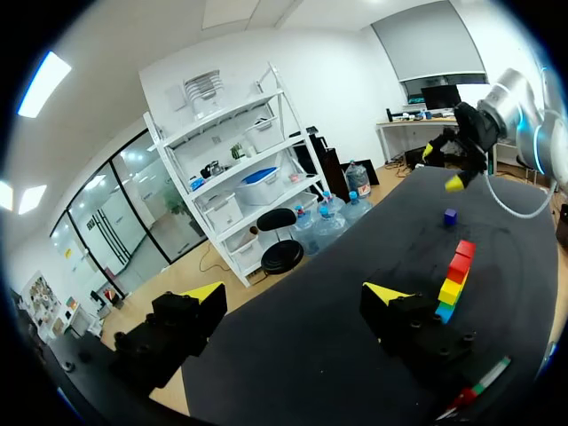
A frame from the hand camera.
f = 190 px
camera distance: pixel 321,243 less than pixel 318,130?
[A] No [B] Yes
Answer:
[B] Yes
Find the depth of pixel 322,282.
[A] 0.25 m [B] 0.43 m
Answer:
[B] 0.43 m
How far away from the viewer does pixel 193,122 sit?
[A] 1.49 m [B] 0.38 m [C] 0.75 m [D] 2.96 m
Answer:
[A] 1.49 m
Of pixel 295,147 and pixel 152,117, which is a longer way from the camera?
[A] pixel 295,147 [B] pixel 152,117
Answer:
[A] pixel 295,147
